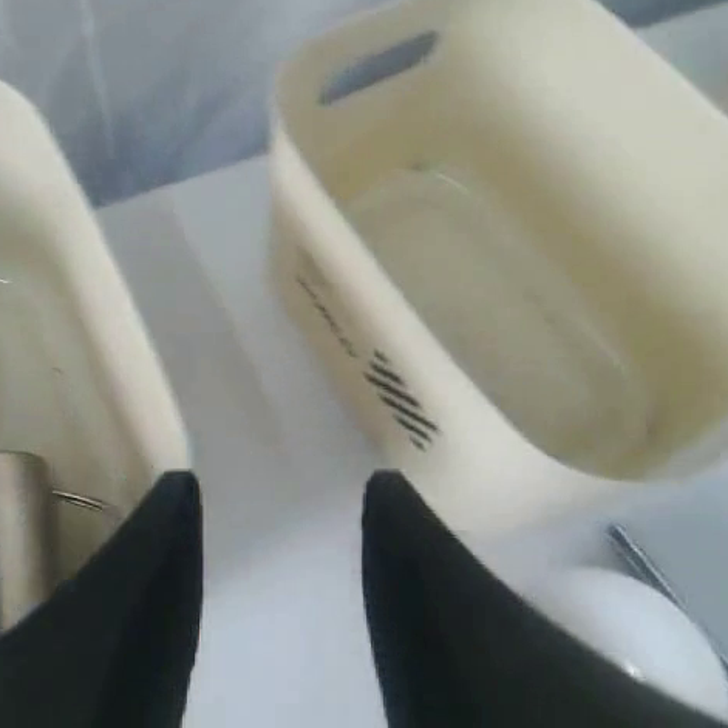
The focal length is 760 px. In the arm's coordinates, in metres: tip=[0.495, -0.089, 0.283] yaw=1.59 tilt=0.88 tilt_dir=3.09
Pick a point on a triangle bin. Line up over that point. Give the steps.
Triangle bin: at (509, 265)
Going straight down, the gripper lands at: (227, 678)
Offset right in the picture ≈ 0.170 m
Offset up in the picture ≈ 0.237 m
Picture right, in the arm's axes = (cos(yaw), sin(yaw)) = (cos(1.59), sin(1.59)) = (-0.019, 1.000)
Picture up, in the arm's axes = (-sin(yaw), cos(yaw)) = (-1.000, -0.019)
Move = offset right × picture right + offset up × picture up = 0.170 × (-0.019, 1.000) + 0.237 × (-1.000, -0.019) = (-0.240, 0.165) m
New position = tip + move = (0.495, -0.089) + (-0.240, 0.165) = (0.255, 0.076) m
Length of the move = √((-0.240)² + 0.165²) = 0.291 m
Lined up to begin with (within 0.02 m)? 0.291 ≥ 0.02, so no
